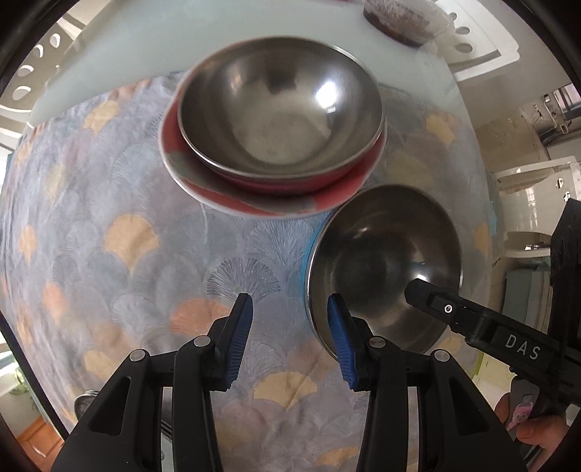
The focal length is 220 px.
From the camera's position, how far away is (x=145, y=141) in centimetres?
15.4

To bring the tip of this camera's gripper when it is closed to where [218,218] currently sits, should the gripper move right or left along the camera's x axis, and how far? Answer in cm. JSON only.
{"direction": "left", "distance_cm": 5.4}

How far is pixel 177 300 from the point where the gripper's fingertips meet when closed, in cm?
9.9

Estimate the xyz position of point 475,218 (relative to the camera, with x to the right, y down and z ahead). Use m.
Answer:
(0.249, -0.032, 0.221)

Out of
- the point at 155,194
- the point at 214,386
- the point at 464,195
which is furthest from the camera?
the point at 464,195

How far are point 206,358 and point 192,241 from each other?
11.5cm

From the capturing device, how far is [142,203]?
15.8cm

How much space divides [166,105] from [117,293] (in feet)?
0.581

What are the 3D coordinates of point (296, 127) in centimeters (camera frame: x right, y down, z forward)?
(0.6, -9.4, 16.8)

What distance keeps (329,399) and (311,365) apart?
0.058m

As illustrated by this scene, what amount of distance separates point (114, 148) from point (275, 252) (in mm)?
182

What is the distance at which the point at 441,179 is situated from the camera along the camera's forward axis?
209 millimetres

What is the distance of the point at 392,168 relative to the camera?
0.198 m

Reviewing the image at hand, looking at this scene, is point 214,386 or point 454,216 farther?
point 454,216

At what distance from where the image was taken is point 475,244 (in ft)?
0.725

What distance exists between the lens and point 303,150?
169 mm

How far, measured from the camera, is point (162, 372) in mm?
61

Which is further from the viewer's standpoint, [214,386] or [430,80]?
[430,80]

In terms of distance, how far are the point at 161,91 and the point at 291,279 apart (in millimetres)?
213

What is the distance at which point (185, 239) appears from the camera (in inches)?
6.46

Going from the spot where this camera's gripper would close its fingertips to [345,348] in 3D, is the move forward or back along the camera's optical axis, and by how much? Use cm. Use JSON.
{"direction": "back", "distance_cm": 5.4}

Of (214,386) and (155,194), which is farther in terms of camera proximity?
(155,194)

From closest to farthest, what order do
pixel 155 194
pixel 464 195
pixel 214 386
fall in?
pixel 214 386 < pixel 155 194 < pixel 464 195

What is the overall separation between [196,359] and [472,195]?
0.333 metres

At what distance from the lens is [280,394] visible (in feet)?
0.609

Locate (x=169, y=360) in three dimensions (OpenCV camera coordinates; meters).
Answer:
(-0.046, 0.045, 0.069)

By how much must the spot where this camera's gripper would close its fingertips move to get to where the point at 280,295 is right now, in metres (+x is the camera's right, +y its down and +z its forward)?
(-0.006, 0.009, 0.049)
